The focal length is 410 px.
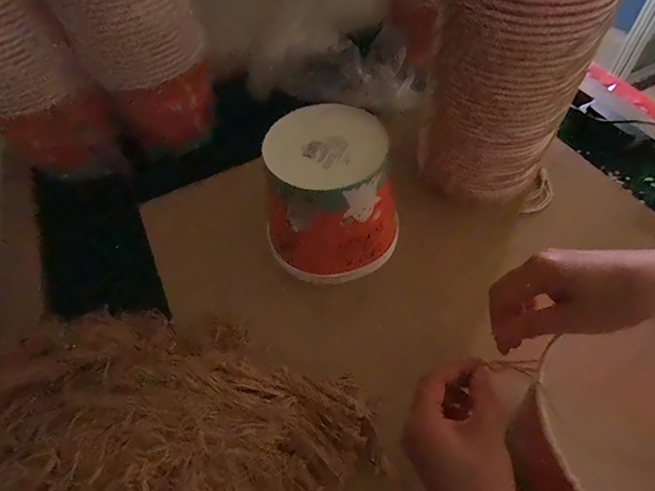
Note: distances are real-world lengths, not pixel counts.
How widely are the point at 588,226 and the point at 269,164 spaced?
47.3 cm

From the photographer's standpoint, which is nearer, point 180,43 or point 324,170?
point 324,170

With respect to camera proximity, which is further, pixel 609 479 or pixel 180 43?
pixel 180 43

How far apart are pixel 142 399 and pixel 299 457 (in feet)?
0.485

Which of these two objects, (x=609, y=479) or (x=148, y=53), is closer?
(x=609, y=479)

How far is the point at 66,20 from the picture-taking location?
47.9 cm

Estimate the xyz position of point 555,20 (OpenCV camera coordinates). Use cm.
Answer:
(20.6, -20.4, 37.0)

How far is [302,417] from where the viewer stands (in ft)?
1.219

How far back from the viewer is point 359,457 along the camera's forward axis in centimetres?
36.5

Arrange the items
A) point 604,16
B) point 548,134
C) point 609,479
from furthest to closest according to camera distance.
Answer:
point 548,134 > point 604,16 > point 609,479

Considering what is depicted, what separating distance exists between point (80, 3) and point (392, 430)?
579 millimetres

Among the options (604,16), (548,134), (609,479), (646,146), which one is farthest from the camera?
(646,146)

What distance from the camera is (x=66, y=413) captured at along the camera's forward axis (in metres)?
0.358

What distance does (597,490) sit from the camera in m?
0.328

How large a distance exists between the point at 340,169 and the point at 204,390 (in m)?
0.241

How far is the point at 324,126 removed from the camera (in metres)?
0.427

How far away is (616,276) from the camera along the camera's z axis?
0.925 feet

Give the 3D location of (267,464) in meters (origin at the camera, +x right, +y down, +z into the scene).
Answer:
(-0.053, 0.191, 0.355)

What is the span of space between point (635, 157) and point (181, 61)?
644 mm

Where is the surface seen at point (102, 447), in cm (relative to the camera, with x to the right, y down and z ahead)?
(-18.2, 16.3, 32.9)

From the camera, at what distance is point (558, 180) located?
1.923ft

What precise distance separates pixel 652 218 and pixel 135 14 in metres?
0.702

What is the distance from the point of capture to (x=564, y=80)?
41.8 centimetres
